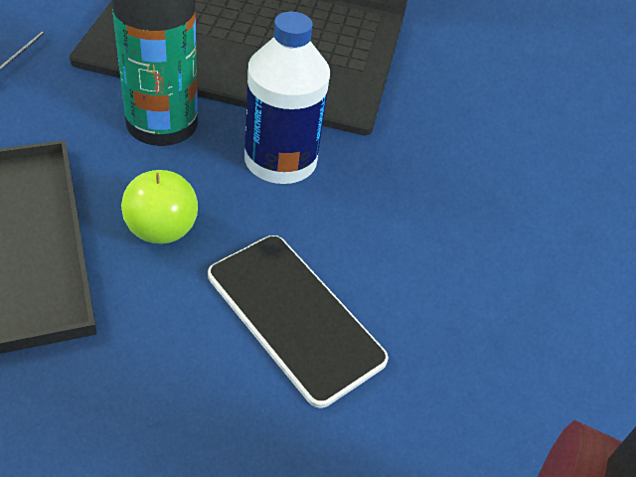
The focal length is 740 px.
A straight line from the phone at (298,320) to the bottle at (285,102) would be 178 mm long.
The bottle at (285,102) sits 607 mm from the camera.
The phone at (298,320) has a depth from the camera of 574 mm.
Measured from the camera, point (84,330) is 548 mm away.
